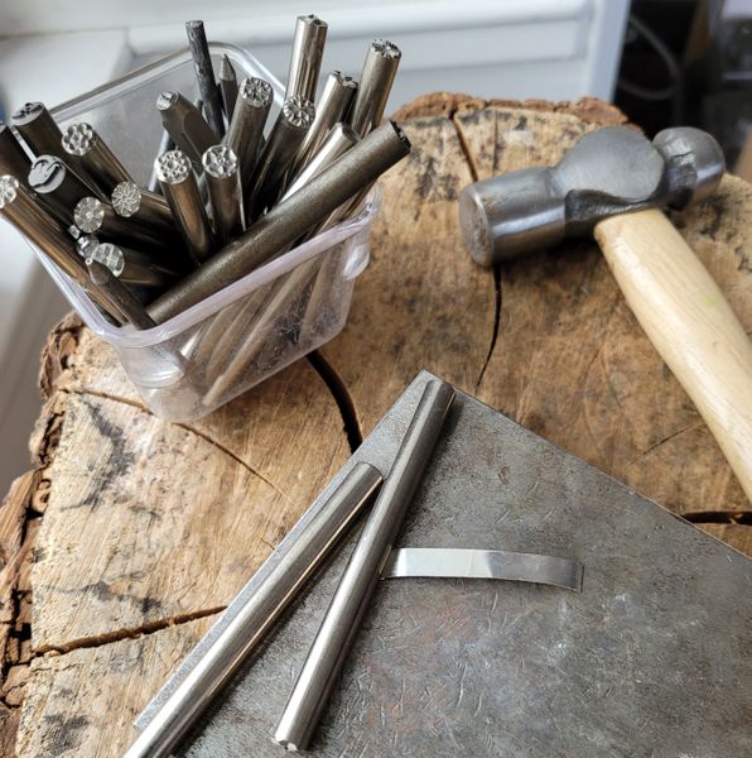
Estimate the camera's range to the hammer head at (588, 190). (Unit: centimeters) Looks like 42.3 centimeters.
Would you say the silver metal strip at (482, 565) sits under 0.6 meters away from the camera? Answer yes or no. yes
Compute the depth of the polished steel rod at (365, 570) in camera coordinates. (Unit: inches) Approximately 13.9 inches.
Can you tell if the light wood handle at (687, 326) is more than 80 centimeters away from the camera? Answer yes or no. no
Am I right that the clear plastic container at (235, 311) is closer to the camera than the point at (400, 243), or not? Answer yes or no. yes
